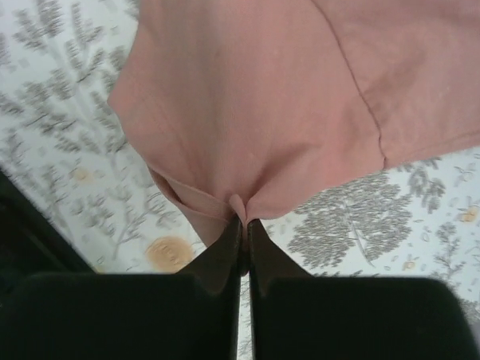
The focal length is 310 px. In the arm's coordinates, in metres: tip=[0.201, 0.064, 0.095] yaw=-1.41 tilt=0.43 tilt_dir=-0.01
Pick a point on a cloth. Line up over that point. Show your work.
Cloth: at (261, 95)
Going straight down, the gripper lands at: (238, 167)
Error right in the picture: about 0.016 m
Error up in the picture: about 0.041 m
Picture right, in the arm's axes = (cos(yaw), sin(yaw)) = (cos(-1.41), sin(-1.41)) = (0.160, -0.987)
Picture up, in the arm's axes = (-sin(yaw), cos(yaw)) = (0.987, 0.160)
Move = error right * picture right + error up * picture up = 0.016 * (0.160, -0.987) + 0.041 * (0.987, 0.160) = (0.043, -0.009) m
Target = tip + move = (0.201, 0.064) + (0.043, -0.009) = (0.244, 0.055) m
Length of the move = sqrt(0.043^2 + (-0.009)^2) = 0.044 m
Already lined up (within 0.02 m)? 0.044 >= 0.02, so no
